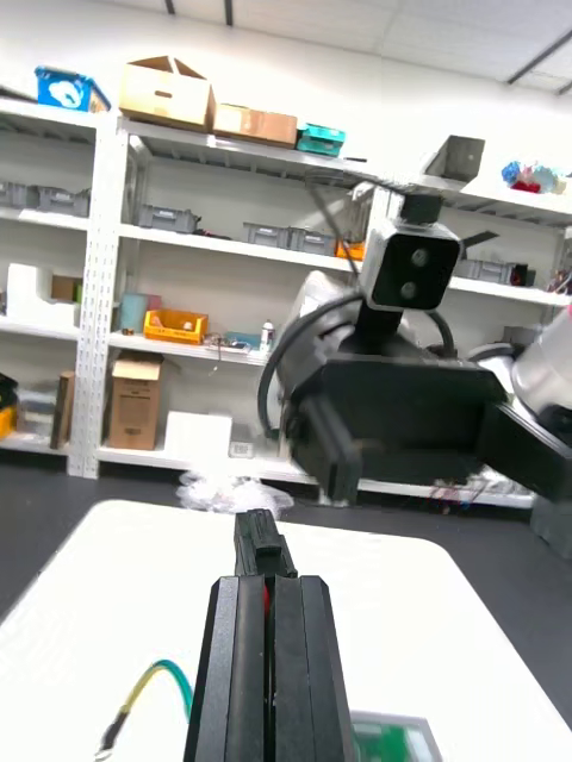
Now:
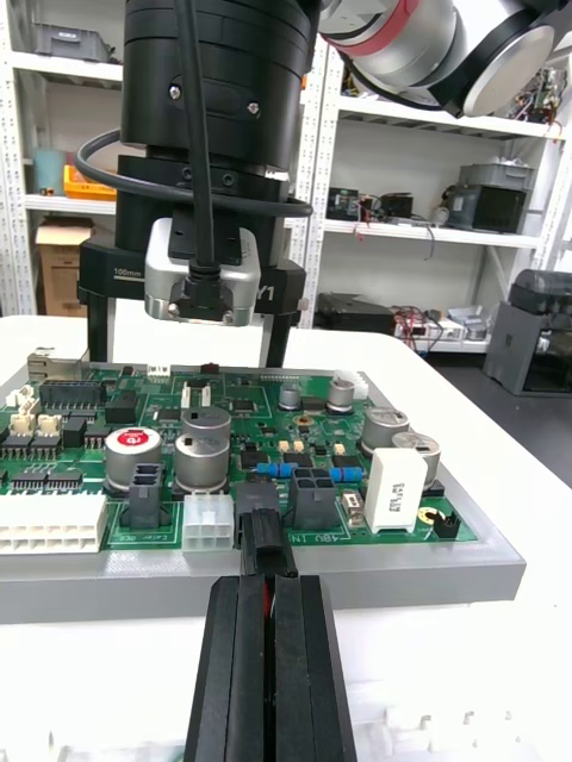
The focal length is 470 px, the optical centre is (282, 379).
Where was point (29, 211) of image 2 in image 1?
[110, 347]
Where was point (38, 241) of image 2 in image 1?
[115, 373]
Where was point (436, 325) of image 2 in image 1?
[480, 477]
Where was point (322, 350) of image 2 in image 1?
[374, 565]
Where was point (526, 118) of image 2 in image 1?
[565, 291]
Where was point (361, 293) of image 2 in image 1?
hidden
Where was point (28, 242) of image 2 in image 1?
[104, 373]
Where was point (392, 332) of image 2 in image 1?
[434, 479]
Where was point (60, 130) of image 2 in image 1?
[146, 274]
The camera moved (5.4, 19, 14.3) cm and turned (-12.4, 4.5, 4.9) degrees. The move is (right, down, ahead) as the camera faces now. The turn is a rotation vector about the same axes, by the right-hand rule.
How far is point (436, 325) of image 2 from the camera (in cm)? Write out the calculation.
Match in image 1: (480, 477)
Lens distortion: small
Corrected for the turn = (480, 477) rotated by (12.4, -4.5, -4.9) degrees = (438, 358)
Disparity in y = 358 - 325 = 33 px
Pixels from centre = 358 - 379 = -21 px
Depth = (focal length × move down - pixels from centre × move ahead) / disparity = (470 × 19 - (-21) × 14.3) / 33 = (8930 - (-300.3)) / 33 = 9230.3 / 33 = 279.7 cm
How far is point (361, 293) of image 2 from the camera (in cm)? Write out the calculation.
Match in image 1: hidden, so can't triangulate
Depth by eye ≈ 296.2 cm
